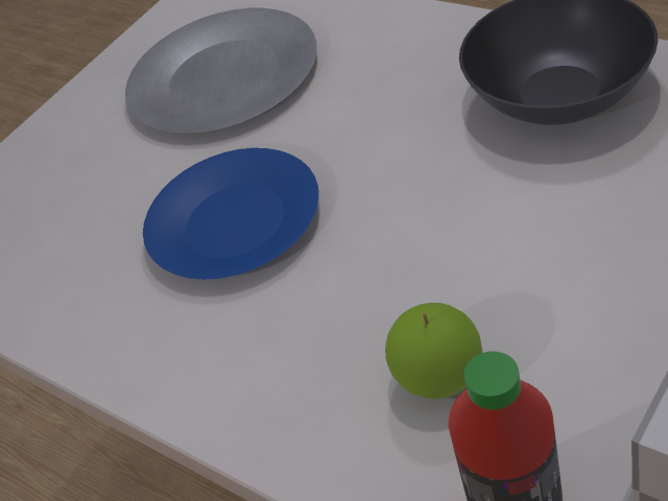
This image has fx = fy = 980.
Comparing the plate at (x=231, y=213) with point (x=561, y=426), the object at greater depth is the plate at (x=231, y=213).
The bowl at (x=557, y=57) has a depth from the camera of 0.947 m.
Measured from the camera, point (x=476, y=427) is 0.552 m away.
Of the bottle at (x=504, y=434) and point (x=191, y=104), the lower depth value goes to the bottle at (x=504, y=434).
